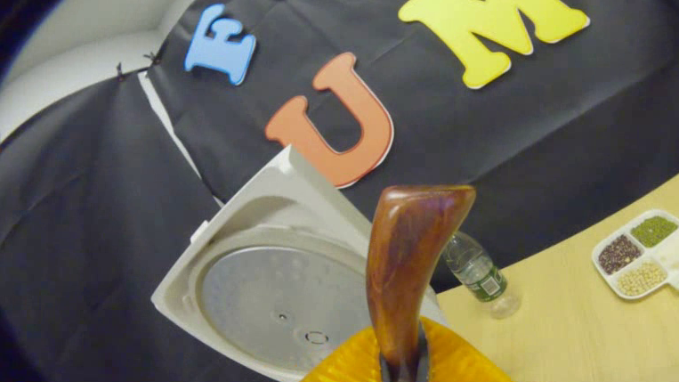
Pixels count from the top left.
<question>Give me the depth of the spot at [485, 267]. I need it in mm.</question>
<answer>357</answer>
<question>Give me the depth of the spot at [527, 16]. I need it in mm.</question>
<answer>399</answer>
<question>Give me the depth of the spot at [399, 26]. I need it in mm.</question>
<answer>524</answer>
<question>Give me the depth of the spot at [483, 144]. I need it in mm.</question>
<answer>520</answer>
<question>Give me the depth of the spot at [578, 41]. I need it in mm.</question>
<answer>354</answer>
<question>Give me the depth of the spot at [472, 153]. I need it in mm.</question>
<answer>531</answer>
